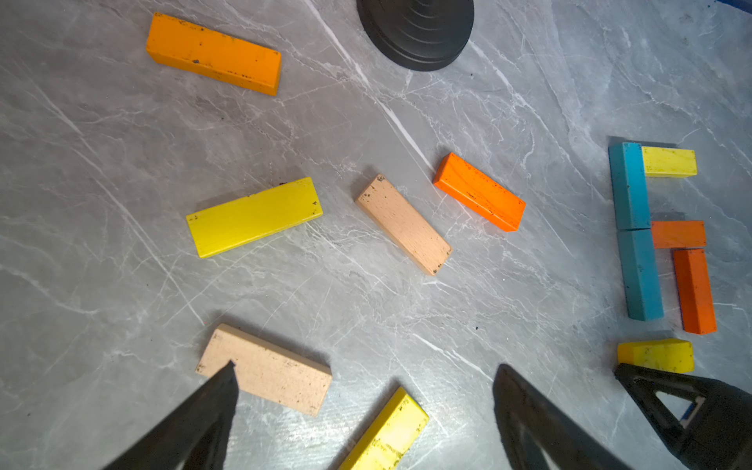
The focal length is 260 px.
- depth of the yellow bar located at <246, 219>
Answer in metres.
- 0.189 m.
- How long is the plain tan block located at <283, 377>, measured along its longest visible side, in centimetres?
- 8.8 cm.
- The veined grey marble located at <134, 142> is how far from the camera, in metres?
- 0.188 m.
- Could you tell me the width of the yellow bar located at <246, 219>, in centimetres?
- 2.9 cm.
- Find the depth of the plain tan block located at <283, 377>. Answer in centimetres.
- 18.6 cm.
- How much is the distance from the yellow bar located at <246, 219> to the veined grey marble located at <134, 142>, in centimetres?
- 9.5 cm.
